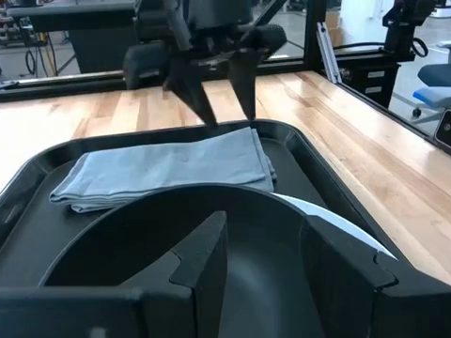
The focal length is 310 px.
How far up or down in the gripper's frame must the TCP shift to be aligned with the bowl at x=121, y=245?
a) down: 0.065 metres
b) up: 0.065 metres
a)
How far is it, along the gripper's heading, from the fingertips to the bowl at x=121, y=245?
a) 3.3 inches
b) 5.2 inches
a)
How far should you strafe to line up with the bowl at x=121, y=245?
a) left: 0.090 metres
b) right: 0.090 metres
a)
